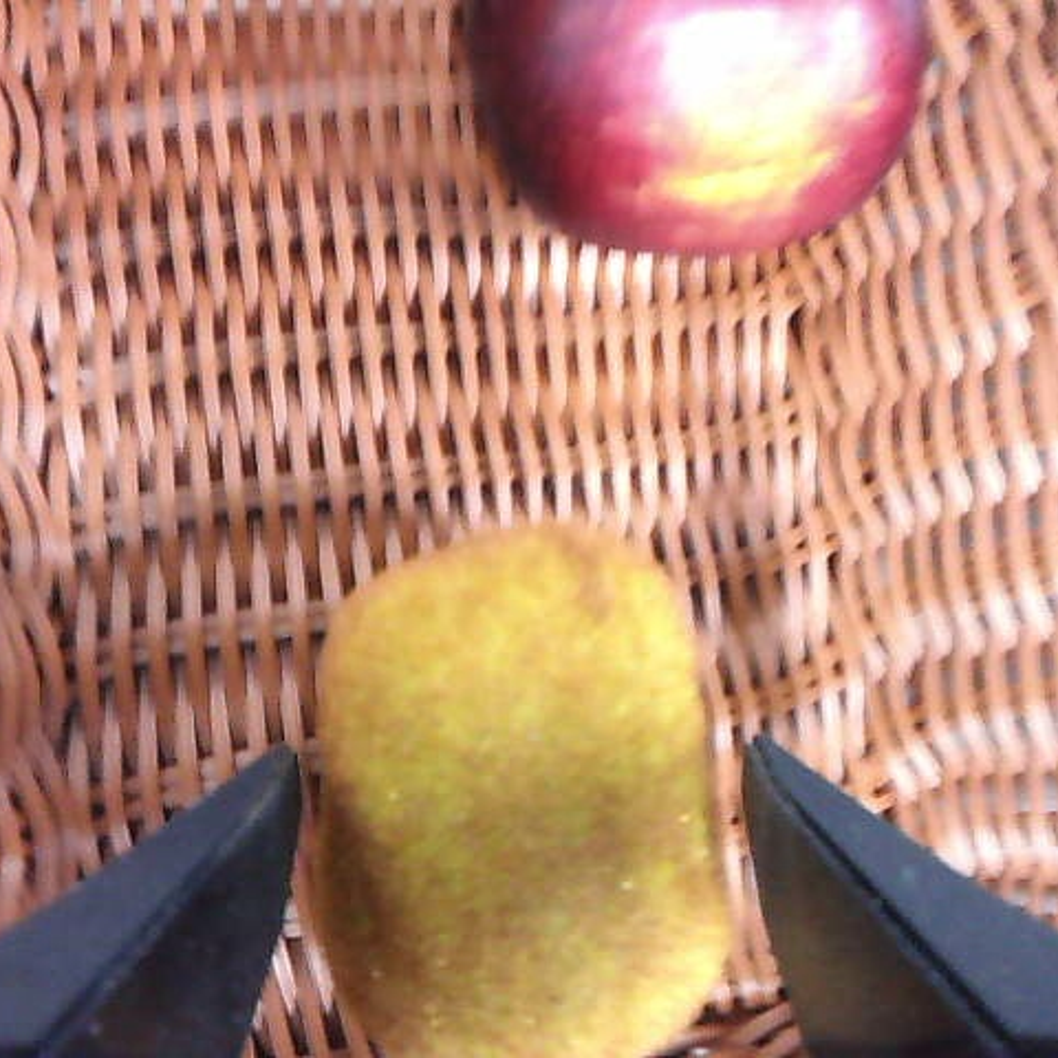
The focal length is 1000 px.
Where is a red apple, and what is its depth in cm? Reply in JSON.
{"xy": [699, 109], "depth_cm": 13.2}
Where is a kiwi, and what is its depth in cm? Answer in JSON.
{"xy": [521, 792], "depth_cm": 11.4}
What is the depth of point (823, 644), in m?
0.177
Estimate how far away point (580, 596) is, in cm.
11.8
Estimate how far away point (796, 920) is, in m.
0.103
